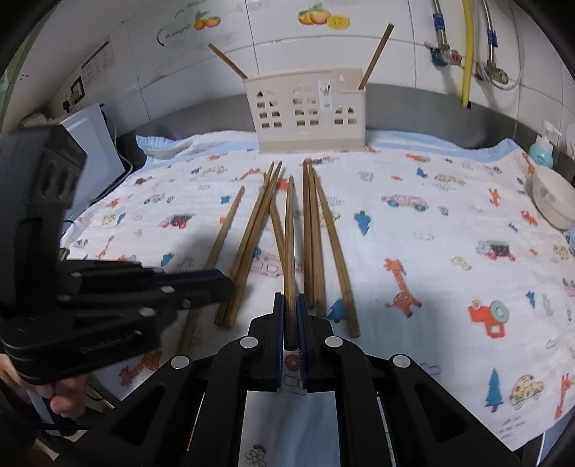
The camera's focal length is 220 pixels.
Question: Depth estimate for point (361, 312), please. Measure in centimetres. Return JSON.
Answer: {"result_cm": 14.3}

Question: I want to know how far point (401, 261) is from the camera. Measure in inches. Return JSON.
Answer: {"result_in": 6.6}

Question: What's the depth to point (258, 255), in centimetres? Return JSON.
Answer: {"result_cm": 19.7}

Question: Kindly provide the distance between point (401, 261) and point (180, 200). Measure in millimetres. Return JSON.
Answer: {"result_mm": 295}

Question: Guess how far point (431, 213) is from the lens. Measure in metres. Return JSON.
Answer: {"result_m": 0.205}

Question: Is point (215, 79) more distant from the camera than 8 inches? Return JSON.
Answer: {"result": true}

